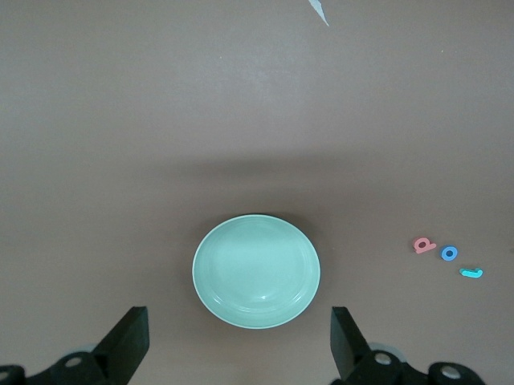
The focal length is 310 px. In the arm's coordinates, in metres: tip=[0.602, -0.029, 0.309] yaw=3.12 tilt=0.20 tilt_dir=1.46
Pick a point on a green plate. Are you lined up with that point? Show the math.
Green plate: pixel (255, 265)
Going straight down, the gripper lands at: (256, 176)
Offset right in the picture ≈ -0.004 m
Offset up in the picture ≈ -0.144 m
Picture right, in the arm's axes = (cos(yaw), sin(yaw)) = (cos(3.12), sin(3.12)) = (-1.000, 0.022)
Picture up, in the arm's axes = (-sin(yaw), cos(yaw)) = (-0.022, -1.000)
Move = offset right · picture right + offset up · picture up = -0.004 · (-1.000, 0.022) + (-0.144) · (-0.022, -1.000) = (0.007, 0.144) m
New position = tip + move = (0.602, -0.029) + (0.007, 0.144) = (0.609, 0.115) m
Length of the move = √(0.007² + 0.144²) = 0.144 m
Lined up (within 0.02 m)? 0.144 ≥ 0.02, so no
